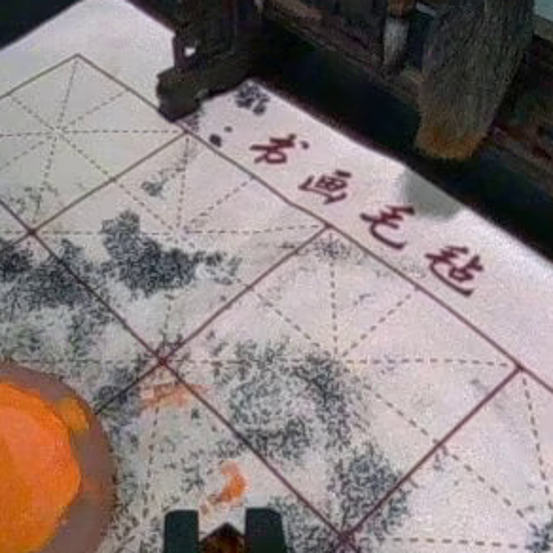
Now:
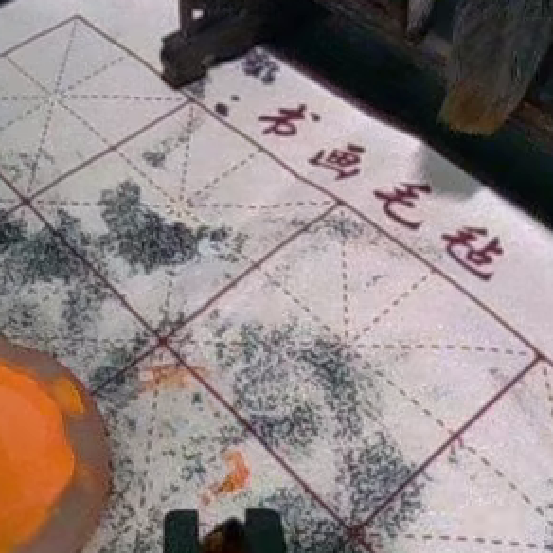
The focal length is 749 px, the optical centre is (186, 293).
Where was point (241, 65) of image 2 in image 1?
[233, 97]
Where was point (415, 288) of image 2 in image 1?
[400, 306]
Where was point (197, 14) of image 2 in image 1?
[190, 51]
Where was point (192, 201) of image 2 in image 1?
[188, 228]
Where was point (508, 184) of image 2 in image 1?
[487, 205]
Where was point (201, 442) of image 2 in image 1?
[200, 455]
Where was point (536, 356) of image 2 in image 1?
[516, 367]
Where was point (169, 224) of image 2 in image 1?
[167, 250]
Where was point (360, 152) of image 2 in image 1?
[347, 177]
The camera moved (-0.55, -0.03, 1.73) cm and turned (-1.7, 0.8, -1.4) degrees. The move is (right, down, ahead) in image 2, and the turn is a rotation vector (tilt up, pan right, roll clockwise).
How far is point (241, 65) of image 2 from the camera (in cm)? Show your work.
In image 1: (233, 97)
Lens distortion: small
Corrected for the turn = (233, 97) rotated by (1.7, -0.8, 1.4) degrees = (228, 74)
Parallax in x = 228 - 241 = -13 px
Pixels from centre = 228 - 186 = 42 px
Depth = (focal length * move right - pixels from centre * move ahead) / parallax = (749 * (-0.55) - 42 * 1.73) / (-13) = (-411.95 - 72.66) / (-13) = -484.61 / (-13) = 37.3 cm
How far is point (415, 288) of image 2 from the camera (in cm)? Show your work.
In image 1: (400, 306)
Lens distortion: small
Corrected for the turn = (400, 306) rotated by (1.7, -0.8, 1.4) degrees = (389, 289)
Parallax in x = 389 - 415 = -26 px
Pixels from centre = 389 - 186 = 203 px
Depth = (focal length * move right - pixels from centre * move ahead) / parallax = (749 * (-0.55) - 203 * 1.73) / (-26) = (-411.95 - 351.19) / (-26) = -763.14 / (-26) = 29.4 cm
